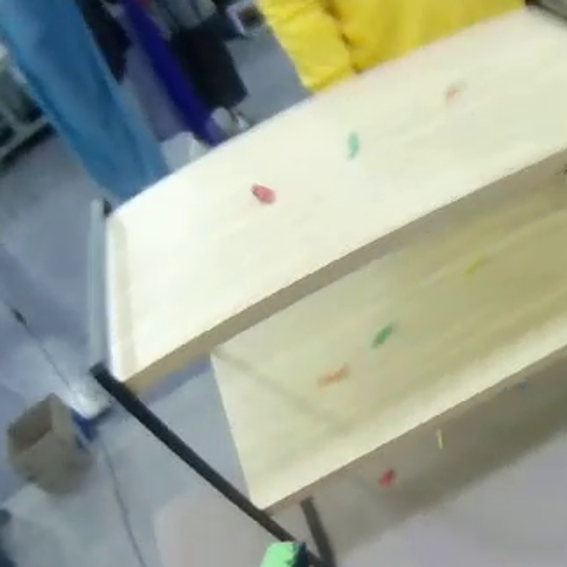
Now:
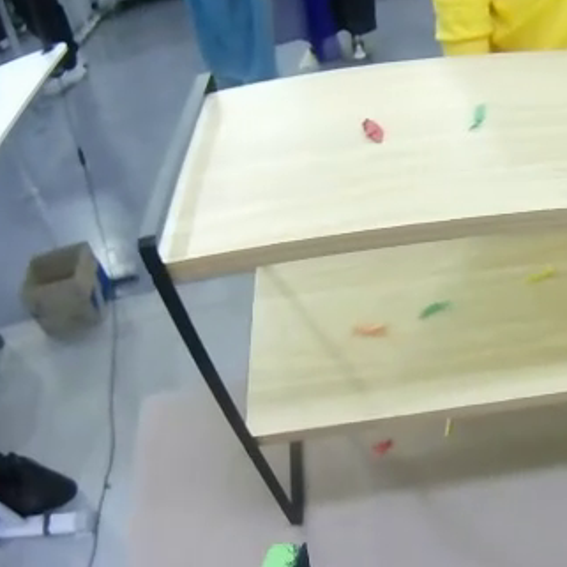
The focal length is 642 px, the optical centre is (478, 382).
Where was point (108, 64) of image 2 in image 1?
[13, 221]
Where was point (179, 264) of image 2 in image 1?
[135, 377]
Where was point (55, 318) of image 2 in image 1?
[50, 474]
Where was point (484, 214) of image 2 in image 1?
[387, 230]
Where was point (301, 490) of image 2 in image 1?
[326, 545]
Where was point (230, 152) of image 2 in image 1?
[144, 261]
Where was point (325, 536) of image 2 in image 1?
out of view
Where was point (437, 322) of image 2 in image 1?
[390, 345]
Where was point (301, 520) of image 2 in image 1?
out of view
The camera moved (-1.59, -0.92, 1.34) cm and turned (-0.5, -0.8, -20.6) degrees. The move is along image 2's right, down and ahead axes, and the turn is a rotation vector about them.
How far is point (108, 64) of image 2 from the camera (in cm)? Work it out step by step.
Same point in image 1: (13, 221)
Lens distortion: too large to triangulate
Depth: about 317.0 cm
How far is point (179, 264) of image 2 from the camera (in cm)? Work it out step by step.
Same point in image 1: (135, 377)
Lens distortion: too large to triangulate
Depth: about 32.9 cm
